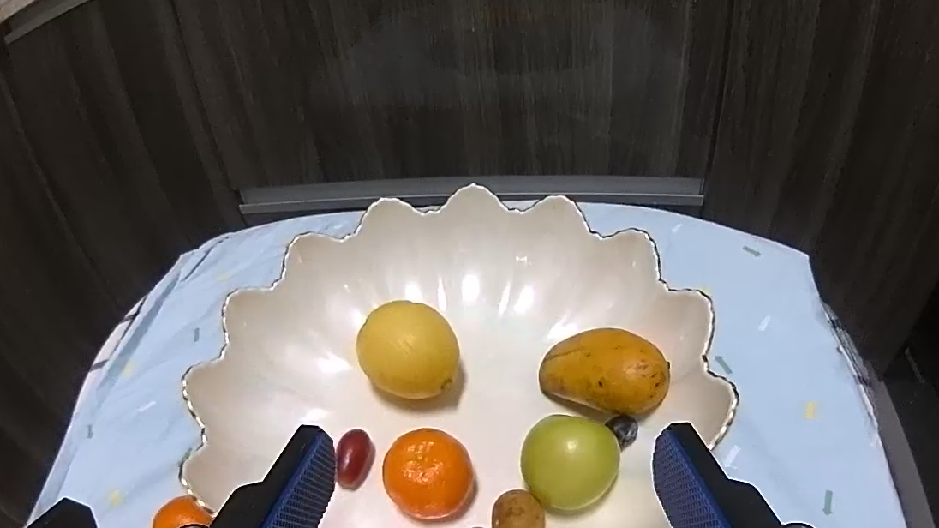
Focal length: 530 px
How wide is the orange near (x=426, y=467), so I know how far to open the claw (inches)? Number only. 1.8
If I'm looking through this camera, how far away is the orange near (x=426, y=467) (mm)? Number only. 242
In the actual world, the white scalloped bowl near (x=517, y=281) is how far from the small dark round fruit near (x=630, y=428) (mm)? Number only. 130
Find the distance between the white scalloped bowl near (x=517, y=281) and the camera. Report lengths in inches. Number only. 13.9
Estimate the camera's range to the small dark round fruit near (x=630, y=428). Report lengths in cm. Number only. 26.8
